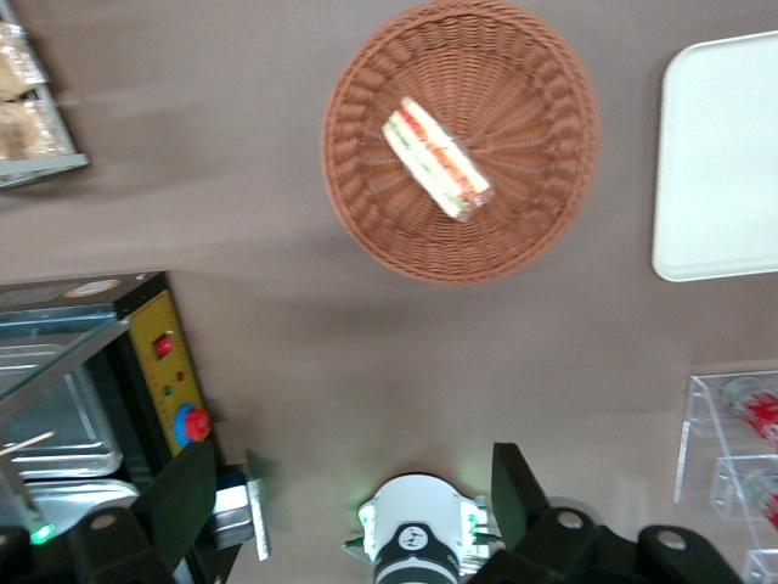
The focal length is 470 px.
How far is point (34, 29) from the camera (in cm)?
53.3
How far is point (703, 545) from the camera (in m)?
0.094
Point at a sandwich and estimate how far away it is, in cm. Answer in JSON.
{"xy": [438, 159], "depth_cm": 46.5}
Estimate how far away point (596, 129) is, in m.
0.482
